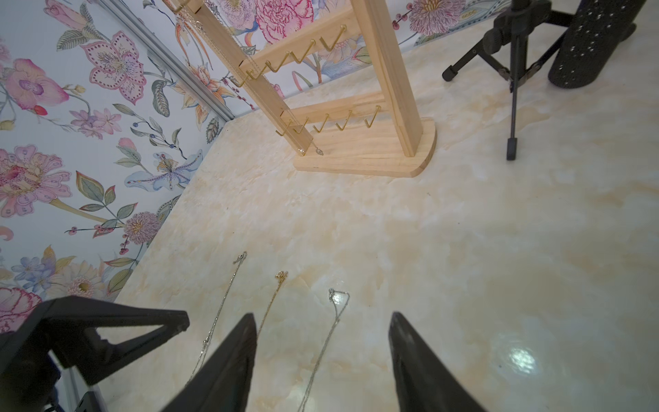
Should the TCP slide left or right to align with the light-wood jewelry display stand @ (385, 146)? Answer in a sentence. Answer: From the hand's current position, the light-wood jewelry display stand @ (385, 146) is to the right.
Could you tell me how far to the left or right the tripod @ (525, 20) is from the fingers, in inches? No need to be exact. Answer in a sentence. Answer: The sideways correction needed to align the end effector with the tripod @ (525, 20) is 7 in to the right.
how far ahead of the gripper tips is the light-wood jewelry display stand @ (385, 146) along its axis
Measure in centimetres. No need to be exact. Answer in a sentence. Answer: The forward offset of the light-wood jewelry display stand @ (385, 146) from the gripper's fingertips along the gripper's pointing direction is 27 cm.
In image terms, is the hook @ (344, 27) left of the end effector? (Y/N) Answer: N
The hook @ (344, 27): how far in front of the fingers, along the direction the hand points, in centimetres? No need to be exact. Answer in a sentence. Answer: The axial distance from the jaws to the hook @ (344, 27) is 19 cm.
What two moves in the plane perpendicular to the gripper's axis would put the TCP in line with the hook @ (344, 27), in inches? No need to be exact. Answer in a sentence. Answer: To line the gripper up with the hook @ (344, 27) in its own frame, it should move 1 in to the right and 5 in up.
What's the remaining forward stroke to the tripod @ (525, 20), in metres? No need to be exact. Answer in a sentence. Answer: Ignoring sideways offset, the tripod @ (525, 20) is ahead of the fingertips along the tool axis by 0.20 m.
